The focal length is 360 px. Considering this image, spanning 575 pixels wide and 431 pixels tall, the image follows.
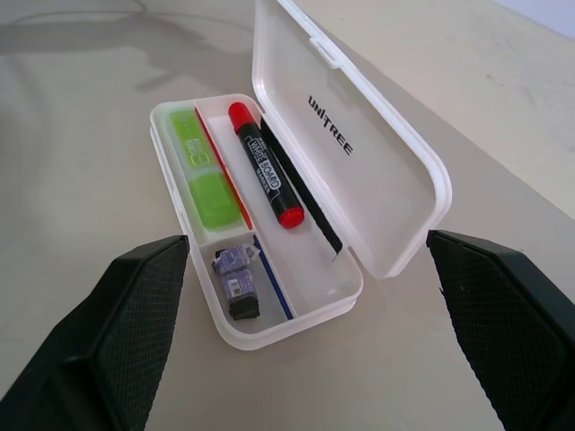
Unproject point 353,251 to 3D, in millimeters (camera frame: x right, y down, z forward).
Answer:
(43, 22, 216)

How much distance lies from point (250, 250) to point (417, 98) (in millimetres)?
243

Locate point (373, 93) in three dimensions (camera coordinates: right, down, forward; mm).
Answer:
(41, -55, 158)

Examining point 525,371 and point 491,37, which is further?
point 491,37

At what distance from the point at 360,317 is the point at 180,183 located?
14.1 centimetres

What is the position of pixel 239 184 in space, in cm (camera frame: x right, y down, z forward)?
(-2.9, -2.0, 23.5)

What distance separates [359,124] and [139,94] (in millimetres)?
196

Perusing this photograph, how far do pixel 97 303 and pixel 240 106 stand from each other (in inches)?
9.02

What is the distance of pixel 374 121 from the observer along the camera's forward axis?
0.16 m

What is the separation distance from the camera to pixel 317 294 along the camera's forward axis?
190mm

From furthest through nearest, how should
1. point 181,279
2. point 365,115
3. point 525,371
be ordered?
point 365,115
point 181,279
point 525,371

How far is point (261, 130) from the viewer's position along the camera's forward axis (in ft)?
0.87

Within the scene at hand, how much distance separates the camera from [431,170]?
134 millimetres

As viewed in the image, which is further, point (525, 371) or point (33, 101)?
point (33, 101)

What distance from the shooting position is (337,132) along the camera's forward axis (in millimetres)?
207

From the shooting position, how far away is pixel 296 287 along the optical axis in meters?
0.19

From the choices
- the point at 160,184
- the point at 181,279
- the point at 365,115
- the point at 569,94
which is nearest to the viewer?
the point at 181,279

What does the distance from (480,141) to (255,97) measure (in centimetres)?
20.0

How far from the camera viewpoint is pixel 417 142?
0.14 metres

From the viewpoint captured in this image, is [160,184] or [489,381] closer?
[489,381]

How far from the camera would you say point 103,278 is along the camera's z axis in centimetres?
7.0

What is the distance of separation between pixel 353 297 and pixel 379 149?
0.08 m

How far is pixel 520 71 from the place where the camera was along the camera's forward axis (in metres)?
0.39
